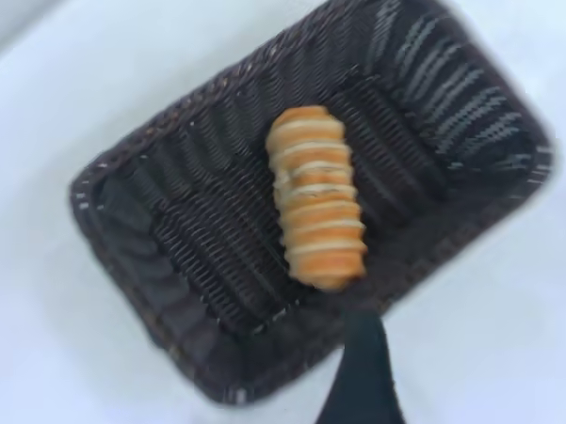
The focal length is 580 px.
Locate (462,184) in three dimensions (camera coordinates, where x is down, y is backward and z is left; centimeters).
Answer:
(-2.5, -53.0, -16.5)

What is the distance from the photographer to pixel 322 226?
0.458 meters

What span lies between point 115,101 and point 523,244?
1.280 ft

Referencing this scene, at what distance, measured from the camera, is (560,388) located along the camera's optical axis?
494mm

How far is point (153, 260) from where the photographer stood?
477 millimetres

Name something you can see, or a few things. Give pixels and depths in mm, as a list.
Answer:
- bread (317, 210): 460 mm
- basket (172, 242): 504 mm

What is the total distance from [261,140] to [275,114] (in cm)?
3.0

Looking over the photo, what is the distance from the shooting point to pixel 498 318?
50.5 cm

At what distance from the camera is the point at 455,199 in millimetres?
507

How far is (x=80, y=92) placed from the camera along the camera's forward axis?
52.3 centimetres

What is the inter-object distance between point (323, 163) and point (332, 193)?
0.026 meters

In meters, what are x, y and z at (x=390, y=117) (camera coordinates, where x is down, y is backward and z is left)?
(-0.089, -0.546, -0.101)

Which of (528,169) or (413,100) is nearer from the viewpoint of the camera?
(528,169)

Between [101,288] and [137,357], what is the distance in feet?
0.210

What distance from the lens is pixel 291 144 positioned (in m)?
0.476

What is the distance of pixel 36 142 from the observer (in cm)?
50.5
